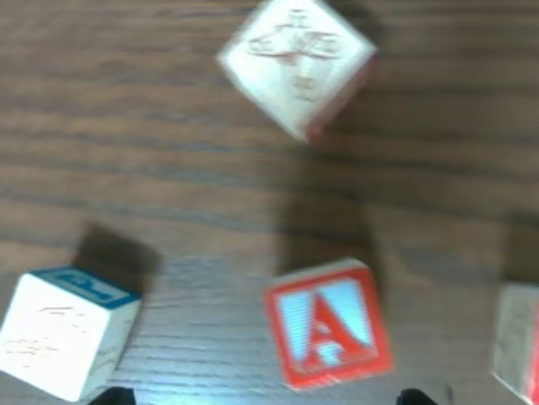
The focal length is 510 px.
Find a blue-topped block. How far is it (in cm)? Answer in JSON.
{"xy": [65, 332], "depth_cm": 14.8}
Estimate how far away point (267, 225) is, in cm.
17.1
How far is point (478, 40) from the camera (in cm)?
16.3
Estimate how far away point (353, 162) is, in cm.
16.8
